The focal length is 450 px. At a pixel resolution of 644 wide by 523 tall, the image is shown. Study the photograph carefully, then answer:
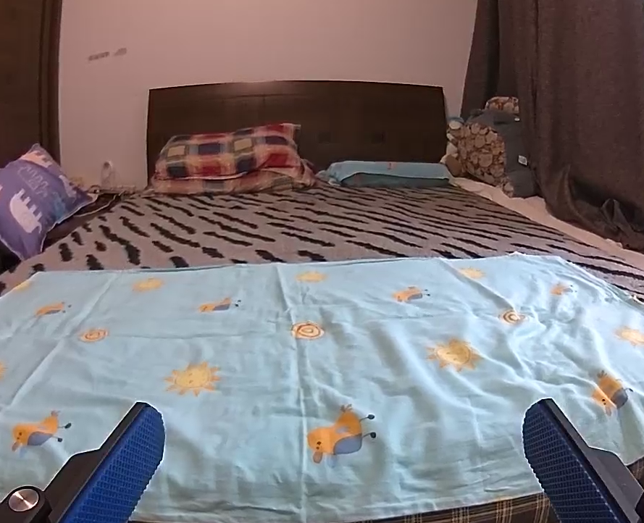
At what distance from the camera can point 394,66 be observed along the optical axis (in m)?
2.106

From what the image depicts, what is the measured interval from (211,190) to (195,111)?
0.547m

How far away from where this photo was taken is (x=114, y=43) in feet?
6.333

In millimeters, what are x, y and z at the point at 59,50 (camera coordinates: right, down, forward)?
(-1407, -1144, 1898)

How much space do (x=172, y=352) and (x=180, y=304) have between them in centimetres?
15.9

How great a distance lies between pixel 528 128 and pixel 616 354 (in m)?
1.436

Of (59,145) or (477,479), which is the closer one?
(477,479)

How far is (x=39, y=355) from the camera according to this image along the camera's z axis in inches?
19.02

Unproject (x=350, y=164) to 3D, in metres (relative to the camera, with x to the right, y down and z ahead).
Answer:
(0.122, -0.416, 1.875)

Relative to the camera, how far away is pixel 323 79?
82.49 inches

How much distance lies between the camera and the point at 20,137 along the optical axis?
1650 mm

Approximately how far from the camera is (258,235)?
42.70 inches

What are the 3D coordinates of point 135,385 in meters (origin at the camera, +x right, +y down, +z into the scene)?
(-0.199, 0.128, 0.431)

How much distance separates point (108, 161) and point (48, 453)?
2.079 m

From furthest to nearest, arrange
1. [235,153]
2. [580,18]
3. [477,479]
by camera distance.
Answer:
[235,153] > [580,18] > [477,479]

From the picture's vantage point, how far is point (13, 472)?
29.5 centimetres

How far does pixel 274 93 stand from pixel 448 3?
1.047 m

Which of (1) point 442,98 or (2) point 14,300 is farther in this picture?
(1) point 442,98

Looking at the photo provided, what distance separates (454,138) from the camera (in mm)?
2098

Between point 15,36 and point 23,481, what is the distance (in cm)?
205.4

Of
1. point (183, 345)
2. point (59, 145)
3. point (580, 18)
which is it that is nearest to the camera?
point (183, 345)

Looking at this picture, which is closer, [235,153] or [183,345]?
[183,345]

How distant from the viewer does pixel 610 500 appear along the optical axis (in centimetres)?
6.3
